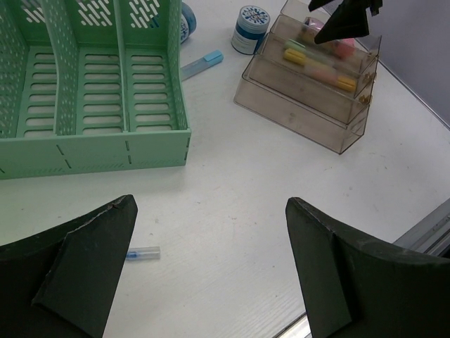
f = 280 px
How far across, left or right, is the small blue-tipped tube at (143,252) from the jaws (metres)? left 0.096 meters
In gripper-forward terms, how far away is the small blue-tipped tube at (143,252) from the tips (metres)? 0.064 meters
